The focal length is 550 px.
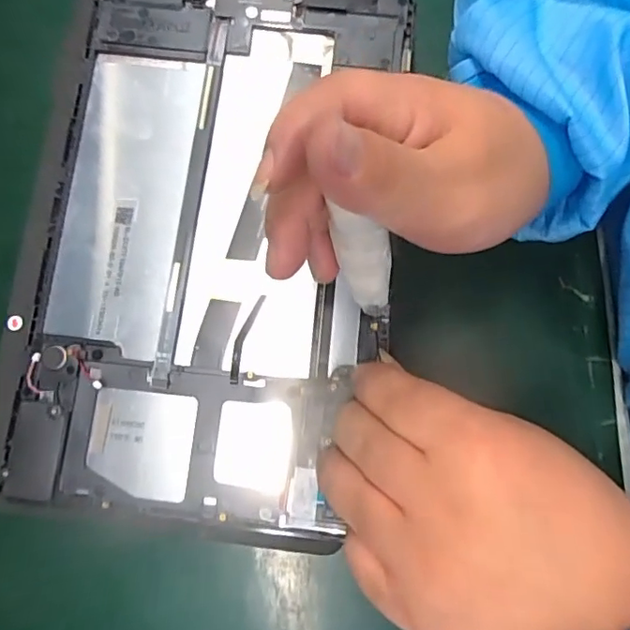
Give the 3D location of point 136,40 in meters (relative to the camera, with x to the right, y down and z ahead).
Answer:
(-0.082, -0.126, 0.245)

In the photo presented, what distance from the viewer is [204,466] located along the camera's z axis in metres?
0.225

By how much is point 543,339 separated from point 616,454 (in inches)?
2.28

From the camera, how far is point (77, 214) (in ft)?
0.783

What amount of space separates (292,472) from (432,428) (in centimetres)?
7.0

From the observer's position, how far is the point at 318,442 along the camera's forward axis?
0.226m

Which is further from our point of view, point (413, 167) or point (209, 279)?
point (209, 279)

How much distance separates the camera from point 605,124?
7.19 inches

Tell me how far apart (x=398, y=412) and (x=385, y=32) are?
17.5 centimetres

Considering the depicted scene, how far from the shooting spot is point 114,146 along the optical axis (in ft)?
0.796

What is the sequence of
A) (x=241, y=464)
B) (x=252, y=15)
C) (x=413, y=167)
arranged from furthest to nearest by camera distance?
1. (x=252, y=15)
2. (x=241, y=464)
3. (x=413, y=167)

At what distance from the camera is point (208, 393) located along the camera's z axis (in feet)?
0.755

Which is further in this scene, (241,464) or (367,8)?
(367,8)

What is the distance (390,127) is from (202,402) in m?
0.134

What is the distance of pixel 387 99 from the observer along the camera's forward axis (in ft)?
0.532

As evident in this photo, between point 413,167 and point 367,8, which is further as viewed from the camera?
point 367,8

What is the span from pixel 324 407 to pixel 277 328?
38 mm

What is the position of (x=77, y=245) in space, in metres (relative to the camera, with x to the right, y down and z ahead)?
(-0.103, -0.030, 0.237)

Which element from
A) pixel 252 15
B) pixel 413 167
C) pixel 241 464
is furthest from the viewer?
pixel 252 15

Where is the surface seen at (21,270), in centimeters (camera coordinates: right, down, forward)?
(-12.9, -2.0, 24.0)

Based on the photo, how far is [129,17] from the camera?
0.808ft

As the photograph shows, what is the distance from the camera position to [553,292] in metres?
0.262

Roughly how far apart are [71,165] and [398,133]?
0.512ft
